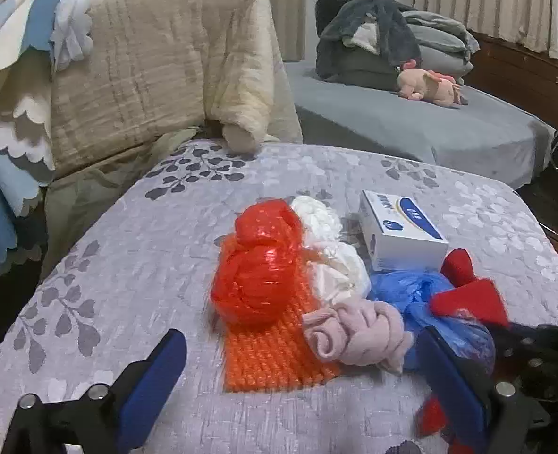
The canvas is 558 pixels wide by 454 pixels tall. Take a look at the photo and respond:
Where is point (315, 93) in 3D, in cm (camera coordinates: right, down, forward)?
(12.9, -50.2, 100.0)

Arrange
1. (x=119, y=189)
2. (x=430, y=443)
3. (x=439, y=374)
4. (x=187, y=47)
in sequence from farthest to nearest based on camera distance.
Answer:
1. (x=119, y=189)
2. (x=187, y=47)
3. (x=430, y=443)
4. (x=439, y=374)

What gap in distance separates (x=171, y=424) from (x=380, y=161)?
0.399m

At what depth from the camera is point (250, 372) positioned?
15.5cm

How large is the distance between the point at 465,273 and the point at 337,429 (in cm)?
15.1

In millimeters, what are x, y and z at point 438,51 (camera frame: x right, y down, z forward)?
(755, -882, 1068)

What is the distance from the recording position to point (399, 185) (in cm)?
35.1

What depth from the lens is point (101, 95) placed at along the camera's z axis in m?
0.337

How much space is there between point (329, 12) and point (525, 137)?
82.56 inches

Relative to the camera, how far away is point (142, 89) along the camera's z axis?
36.9cm

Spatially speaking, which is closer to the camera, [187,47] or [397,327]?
[397,327]

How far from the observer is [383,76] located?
1.208 meters

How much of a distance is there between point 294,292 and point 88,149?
397 millimetres

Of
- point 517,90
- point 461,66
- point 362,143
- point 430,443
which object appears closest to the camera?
point 430,443

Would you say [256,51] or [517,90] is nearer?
[256,51]

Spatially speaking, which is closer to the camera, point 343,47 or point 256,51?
point 256,51

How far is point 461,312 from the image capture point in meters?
0.142

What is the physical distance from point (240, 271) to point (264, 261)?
0.016m

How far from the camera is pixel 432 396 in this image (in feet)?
0.470

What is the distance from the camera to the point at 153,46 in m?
0.337

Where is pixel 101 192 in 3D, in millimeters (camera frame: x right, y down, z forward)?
(-951, -195, 1334)

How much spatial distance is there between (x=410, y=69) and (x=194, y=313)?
51.74 inches

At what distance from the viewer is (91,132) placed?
14.14 inches
